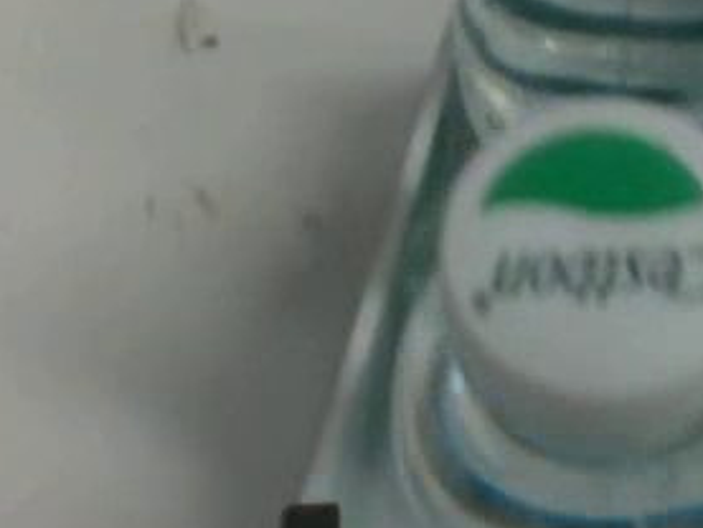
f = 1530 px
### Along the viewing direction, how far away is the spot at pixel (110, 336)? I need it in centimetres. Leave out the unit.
35.0

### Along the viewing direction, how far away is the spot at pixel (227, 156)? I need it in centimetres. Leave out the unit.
35.9

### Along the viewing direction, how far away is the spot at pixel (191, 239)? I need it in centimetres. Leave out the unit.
35.4

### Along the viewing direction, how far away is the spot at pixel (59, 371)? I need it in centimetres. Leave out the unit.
34.9

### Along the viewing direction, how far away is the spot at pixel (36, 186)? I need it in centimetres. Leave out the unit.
36.4

